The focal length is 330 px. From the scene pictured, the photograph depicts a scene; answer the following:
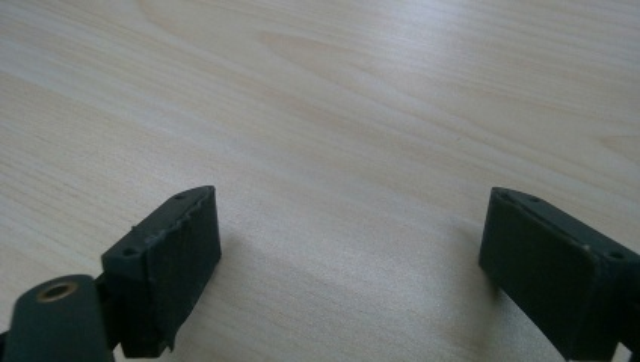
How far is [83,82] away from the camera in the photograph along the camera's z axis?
0.137 meters

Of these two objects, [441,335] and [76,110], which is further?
[76,110]

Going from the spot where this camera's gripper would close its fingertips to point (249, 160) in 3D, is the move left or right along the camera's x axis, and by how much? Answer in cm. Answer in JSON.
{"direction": "left", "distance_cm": 3.4}

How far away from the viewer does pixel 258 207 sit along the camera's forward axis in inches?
4.35

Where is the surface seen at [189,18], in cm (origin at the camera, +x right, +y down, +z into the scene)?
(-6.2, -7.8, 15.6)

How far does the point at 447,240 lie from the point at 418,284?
0.018 m

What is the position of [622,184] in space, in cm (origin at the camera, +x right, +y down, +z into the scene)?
(10.8, 0.1, 11.6)

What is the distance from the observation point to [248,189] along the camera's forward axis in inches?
4.48

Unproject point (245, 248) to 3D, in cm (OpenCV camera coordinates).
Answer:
(-2.4, 2.1, 10.4)

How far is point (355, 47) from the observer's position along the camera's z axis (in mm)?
147

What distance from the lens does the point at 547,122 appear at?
12.8cm

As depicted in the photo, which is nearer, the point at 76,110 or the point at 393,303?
the point at 393,303

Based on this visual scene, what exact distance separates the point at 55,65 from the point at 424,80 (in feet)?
0.523

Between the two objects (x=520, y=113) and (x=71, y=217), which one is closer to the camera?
(x=71, y=217)

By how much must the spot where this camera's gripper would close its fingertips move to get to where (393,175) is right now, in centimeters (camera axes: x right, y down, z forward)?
(1.7, -0.8, 0.4)

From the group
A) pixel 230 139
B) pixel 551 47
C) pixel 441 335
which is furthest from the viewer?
pixel 551 47

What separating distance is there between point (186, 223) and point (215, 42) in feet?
0.352

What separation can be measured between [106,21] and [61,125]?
0.062 m

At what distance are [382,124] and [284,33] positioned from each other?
6.6 cm

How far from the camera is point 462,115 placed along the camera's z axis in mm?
130

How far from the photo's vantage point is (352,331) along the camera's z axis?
0.093m

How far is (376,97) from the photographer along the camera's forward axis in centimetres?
13.3

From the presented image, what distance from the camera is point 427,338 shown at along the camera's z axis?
0.303 feet

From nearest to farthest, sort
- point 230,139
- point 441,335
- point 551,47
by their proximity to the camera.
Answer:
point 441,335, point 230,139, point 551,47

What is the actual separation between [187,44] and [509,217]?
14.4 centimetres

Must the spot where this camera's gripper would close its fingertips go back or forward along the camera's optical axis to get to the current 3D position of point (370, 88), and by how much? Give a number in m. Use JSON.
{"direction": "forward", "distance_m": 0.023}

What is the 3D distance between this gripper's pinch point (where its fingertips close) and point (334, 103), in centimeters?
4.3
